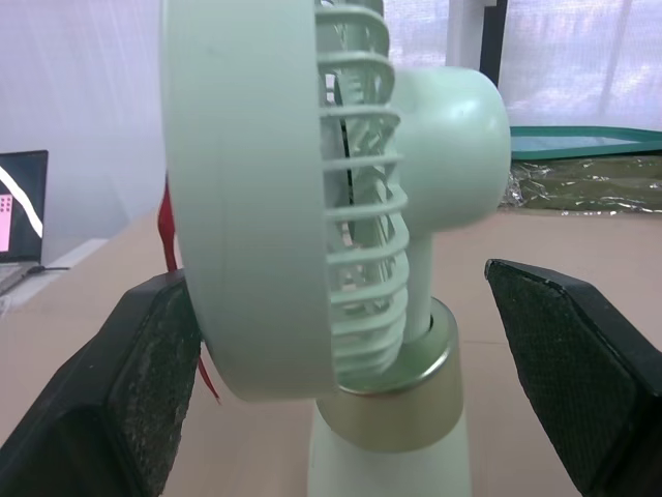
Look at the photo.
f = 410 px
Q1. Tell me how far into the scene pixel (589, 328) sits, measured from the camera.
A1. roughly 2.6 in

Q2. Judging from the image, how far is pixel (316, 369) from pixel (87, 60)?
A2. roughly 37.6 in

Q3. Estimate the distance that separates pixel (589, 328) and pixel (571, 382).
A3. roughly 0.4 in

Q4. Is it pixel (48, 83) or pixel (316, 369) that's farther from the camera?
A4. pixel (48, 83)

Q5. For my depth test, please say which of pixel (87, 60) and pixel (331, 362) is the farther object.
A5. pixel (87, 60)

Q6. So how far away from us is pixel (281, 367) in this picture?
A6. roughly 3.1 in

Q7. is pixel (571, 382) further away than 4.2 in from cam
A7. no

